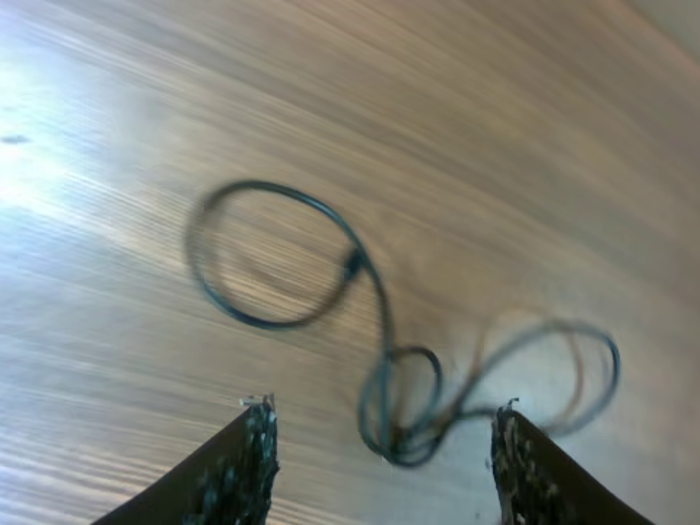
**i need the depth for point (481, 166)**
Approx. 381 millimeters

**Along the viewing direction, how far away is point (91, 483)?**
Approx. 308 millimeters

**I need to know which of point (314, 390) and point (607, 323) is farther from the camera.**
Point (607, 323)

**the camera and point (360, 72) less than 600 millimeters apart? True or false?**
True

**Find the distance between point (568, 79) and the camera.**
Approx. 403 millimeters

